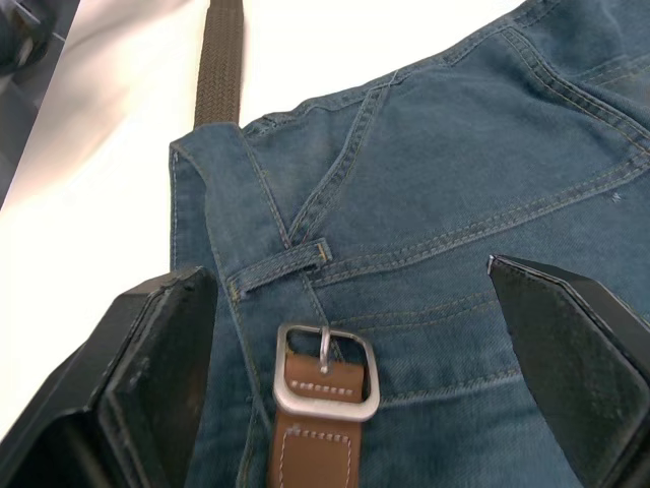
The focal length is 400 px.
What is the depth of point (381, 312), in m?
0.18
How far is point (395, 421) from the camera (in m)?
0.16
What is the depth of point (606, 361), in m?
0.06
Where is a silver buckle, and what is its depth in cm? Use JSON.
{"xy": [295, 404], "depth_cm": 13.6}
